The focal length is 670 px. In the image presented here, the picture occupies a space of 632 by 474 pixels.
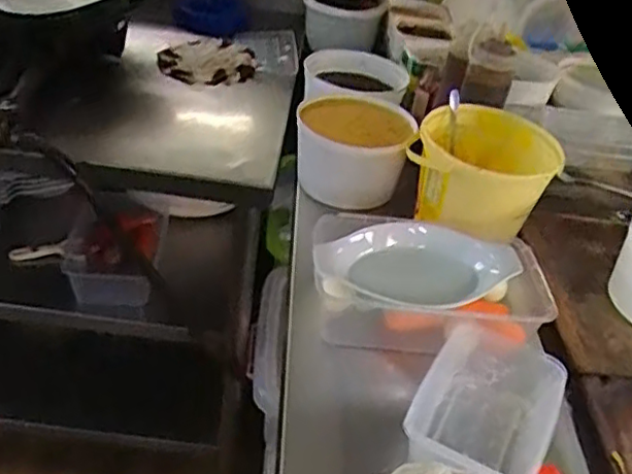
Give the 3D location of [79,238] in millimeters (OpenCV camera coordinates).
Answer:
(-444, 3, 1267)

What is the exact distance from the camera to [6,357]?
1242 millimetres

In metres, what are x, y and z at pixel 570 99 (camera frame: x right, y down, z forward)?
(0.456, -0.246, 1.204)

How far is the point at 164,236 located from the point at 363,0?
641 mm

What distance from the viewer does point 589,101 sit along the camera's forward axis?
47.31 inches

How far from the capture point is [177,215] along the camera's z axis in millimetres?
1353

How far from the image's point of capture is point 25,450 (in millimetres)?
1345

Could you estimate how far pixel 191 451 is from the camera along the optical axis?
1364 millimetres

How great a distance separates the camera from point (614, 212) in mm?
1006

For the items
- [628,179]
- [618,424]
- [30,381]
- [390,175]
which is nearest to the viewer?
[618,424]

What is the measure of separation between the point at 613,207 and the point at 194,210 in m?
0.771

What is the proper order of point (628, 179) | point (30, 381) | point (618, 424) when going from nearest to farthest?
point (618, 424), point (628, 179), point (30, 381)

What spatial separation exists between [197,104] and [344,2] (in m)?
0.419

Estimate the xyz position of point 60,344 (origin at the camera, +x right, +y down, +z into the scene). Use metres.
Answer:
(-0.464, 0.195, 1.221)

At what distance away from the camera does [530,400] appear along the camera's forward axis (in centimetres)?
69.1

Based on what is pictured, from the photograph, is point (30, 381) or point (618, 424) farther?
point (30, 381)

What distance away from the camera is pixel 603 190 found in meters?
1.056

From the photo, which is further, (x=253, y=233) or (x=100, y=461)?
(x=100, y=461)

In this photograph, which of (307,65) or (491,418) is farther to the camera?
(307,65)

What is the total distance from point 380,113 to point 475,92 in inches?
5.47

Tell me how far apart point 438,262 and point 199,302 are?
71.5 centimetres

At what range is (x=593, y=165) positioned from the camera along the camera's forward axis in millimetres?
1112

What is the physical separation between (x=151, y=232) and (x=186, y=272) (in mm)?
109
